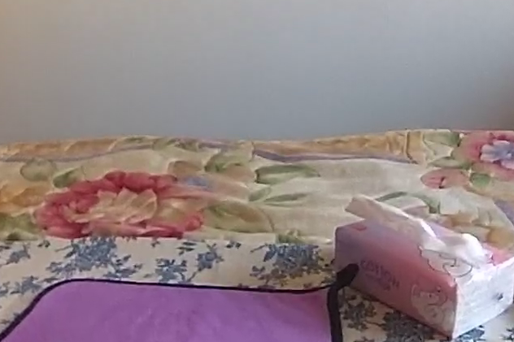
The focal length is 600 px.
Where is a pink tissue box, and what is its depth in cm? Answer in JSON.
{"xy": [448, 293], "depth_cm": 44.3}
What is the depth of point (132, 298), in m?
0.514
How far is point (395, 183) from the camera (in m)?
0.845
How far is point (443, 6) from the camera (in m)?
1.545
